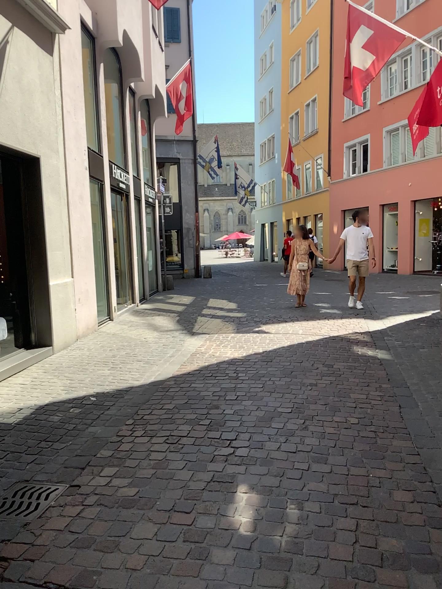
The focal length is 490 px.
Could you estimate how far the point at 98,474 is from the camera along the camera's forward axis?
2912 mm

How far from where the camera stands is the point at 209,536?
224cm

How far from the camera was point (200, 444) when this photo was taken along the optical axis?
3.27 metres

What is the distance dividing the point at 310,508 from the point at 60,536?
122cm

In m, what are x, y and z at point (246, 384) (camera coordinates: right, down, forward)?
(0.23, 0.85, 4.54)

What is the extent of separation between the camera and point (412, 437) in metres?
3.34

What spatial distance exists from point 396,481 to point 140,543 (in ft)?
4.73

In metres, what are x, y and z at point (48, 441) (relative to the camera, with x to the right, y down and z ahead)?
(-1.21, 1.04, 3.42)

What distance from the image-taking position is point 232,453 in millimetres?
3104

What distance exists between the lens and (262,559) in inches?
81.8

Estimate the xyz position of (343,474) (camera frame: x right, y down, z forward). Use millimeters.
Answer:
(694, 1038, 2814)

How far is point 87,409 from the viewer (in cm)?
402

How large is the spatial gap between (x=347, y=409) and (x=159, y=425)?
57.7 inches

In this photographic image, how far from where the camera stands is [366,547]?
2.15m

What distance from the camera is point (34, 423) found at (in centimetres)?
373
